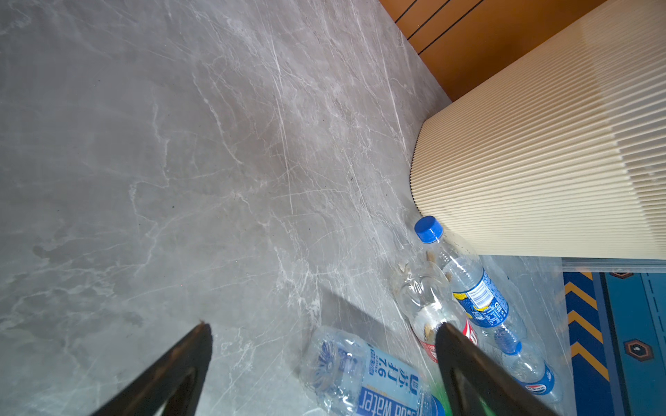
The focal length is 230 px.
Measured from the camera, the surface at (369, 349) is 0.191m away.
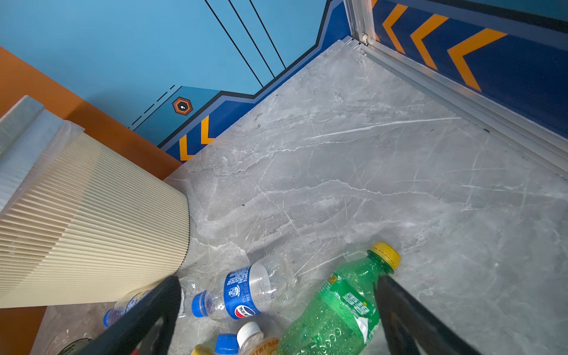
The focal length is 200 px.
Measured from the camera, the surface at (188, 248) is 0.415m away.
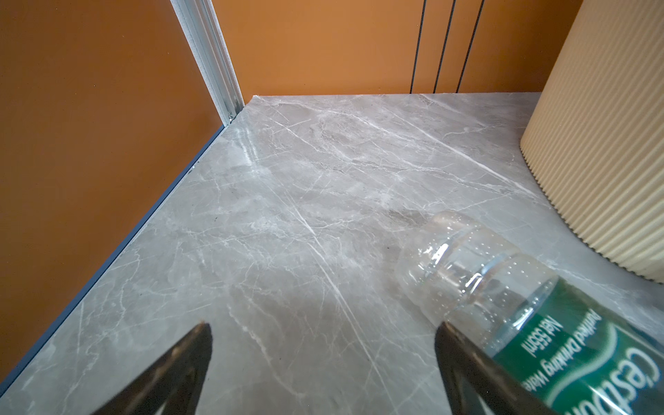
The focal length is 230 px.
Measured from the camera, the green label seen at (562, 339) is 0.097m away.
